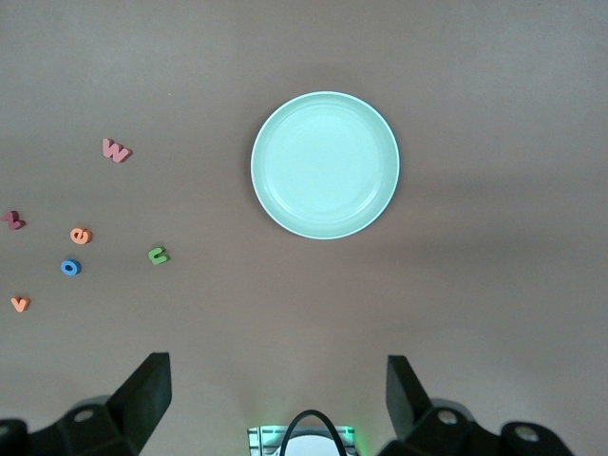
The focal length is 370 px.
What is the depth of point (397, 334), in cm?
60.2
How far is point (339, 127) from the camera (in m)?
0.494
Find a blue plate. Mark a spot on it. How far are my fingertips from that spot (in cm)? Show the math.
Where the fingertips would meet: pixel (282, 363), depth ≈ 16.4 cm
Blue plate: pixel (326, 154), depth ≈ 50.6 cm
Forward = object depth − fingertip depth = 50.6 − 16.4 = 34.2 cm
Right of the fingertips ≈ 3.8 cm
Down from the fingertips ≈ -16.3 cm
Straight-line distance = √(forward² + right² + down²) = √(34.2² + 3.8² + (-16.3)²) = 38.1 cm
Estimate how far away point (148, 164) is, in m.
0.518
